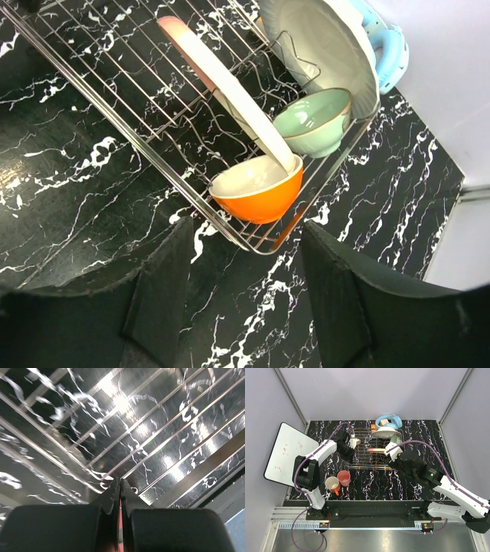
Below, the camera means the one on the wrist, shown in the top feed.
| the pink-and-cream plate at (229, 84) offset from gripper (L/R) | 13 millimeters to the left |
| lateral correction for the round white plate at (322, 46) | 100 millimeters to the right |
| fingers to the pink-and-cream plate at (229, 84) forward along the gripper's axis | 137 millimeters |
